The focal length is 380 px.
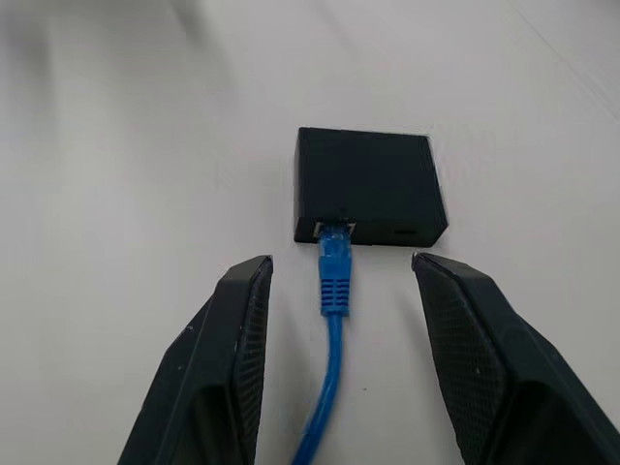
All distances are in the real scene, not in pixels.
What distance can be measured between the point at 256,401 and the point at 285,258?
0.234 feet

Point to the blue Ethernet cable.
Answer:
[335, 263]

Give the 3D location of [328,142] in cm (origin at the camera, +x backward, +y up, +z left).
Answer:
(-14.8, 3.4, -0.9)

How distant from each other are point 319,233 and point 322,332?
0.035 metres

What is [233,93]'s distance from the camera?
7.45 inches

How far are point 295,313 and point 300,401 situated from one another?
2.8 centimetres

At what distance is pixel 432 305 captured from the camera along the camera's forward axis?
0.088 m

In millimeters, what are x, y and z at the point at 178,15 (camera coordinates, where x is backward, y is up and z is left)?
(-214, 122, 72)

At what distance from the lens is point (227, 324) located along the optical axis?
68 millimetres

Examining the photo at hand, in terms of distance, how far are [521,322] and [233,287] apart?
0.053 m

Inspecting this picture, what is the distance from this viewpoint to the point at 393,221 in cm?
13.5

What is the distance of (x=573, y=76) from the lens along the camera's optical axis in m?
0.240

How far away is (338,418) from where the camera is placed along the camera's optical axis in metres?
0.113

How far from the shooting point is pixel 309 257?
0.470ft

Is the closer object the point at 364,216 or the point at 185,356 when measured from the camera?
the point at 185,356

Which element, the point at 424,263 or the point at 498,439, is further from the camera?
the point at 424,263

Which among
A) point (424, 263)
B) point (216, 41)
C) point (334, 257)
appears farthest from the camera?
point (216, 41)

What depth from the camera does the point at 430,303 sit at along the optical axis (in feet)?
0.297
